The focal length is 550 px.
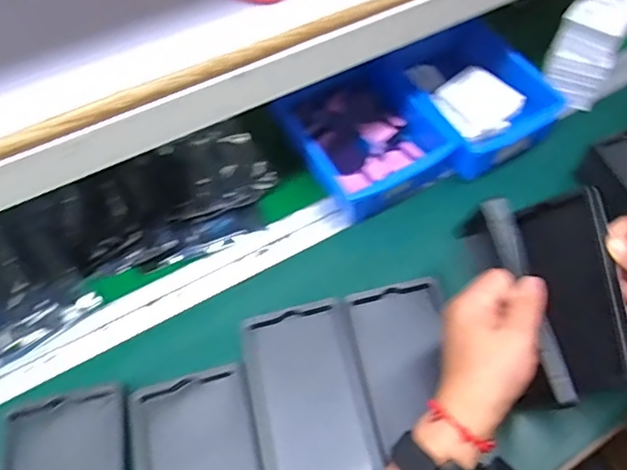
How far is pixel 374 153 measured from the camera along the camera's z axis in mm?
583

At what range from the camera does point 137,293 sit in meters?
0.55

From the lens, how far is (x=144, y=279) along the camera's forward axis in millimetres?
552

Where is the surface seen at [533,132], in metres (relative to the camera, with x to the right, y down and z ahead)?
(0.235, -0.110, 0.555)

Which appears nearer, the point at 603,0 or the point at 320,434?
the point at 320,434

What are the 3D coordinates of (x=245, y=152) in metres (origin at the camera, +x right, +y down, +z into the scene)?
(-0.075, -0.094, 0.629)

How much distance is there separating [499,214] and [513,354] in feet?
0.35

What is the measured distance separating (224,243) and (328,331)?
144mm

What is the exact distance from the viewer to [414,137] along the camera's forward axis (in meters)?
0.61

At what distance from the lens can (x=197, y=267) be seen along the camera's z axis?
560mm

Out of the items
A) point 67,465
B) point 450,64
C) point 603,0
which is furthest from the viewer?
point 450,64

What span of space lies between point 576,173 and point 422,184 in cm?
16.7

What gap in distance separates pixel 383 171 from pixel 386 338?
18.6 cm

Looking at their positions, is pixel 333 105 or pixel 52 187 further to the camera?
pixel 333 105

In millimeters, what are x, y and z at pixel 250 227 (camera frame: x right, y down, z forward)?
(-64, -9, 582)

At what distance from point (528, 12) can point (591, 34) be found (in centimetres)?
7.3

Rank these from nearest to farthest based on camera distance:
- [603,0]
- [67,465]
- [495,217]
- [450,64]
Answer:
[495,217]
[67,465]
[603,0]
[450,64]

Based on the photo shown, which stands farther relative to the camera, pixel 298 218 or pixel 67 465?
pixel 298 218

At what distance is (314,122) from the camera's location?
618 millimetres

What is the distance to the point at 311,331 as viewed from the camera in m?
0.51

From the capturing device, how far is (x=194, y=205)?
1.877ft

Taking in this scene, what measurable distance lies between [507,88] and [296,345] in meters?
0.35

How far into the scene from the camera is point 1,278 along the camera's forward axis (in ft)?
1.77
